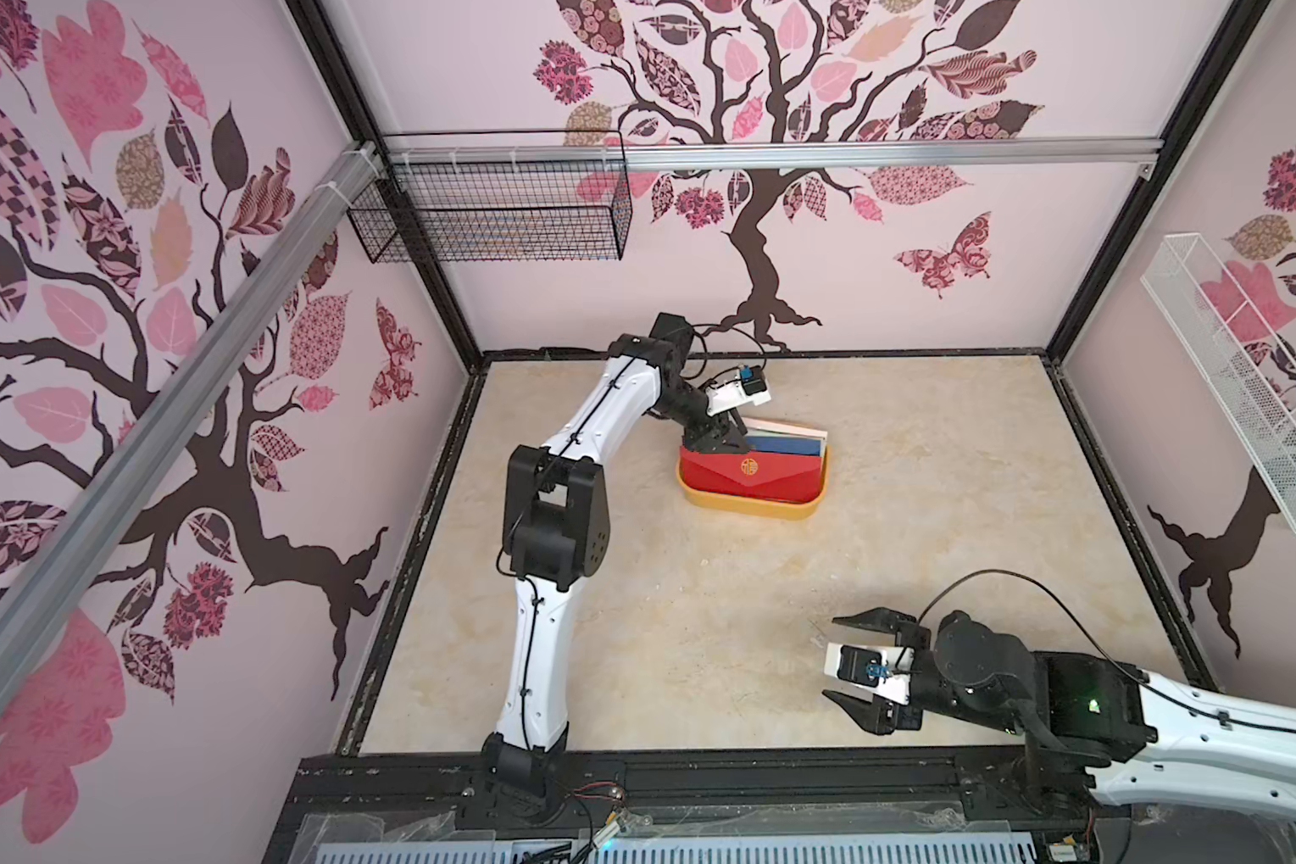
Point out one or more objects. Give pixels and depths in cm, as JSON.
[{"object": "yellow plastic storage box", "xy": [709, 499], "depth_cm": 96.4}, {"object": "aluminium rail", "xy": [71, 563], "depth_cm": 48.6}, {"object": "black wire basket", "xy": [399, 218], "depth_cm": 100.1}, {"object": "white wire basket", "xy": [1290, 444], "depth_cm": 76.0}]
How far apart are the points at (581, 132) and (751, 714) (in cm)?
88.3
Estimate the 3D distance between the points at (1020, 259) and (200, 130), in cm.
118.4
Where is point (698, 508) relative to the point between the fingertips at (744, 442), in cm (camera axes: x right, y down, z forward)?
-7.4, 11.0, 4.9
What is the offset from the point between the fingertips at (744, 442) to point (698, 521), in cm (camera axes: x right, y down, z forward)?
-7.5, 13.1, 5.1
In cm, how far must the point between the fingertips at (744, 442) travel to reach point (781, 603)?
24.6
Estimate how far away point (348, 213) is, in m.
0.825
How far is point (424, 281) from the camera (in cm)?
108.4
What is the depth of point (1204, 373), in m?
0.832
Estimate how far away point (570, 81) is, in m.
0.900
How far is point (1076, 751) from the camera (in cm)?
51.0
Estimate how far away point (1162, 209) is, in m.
0.987
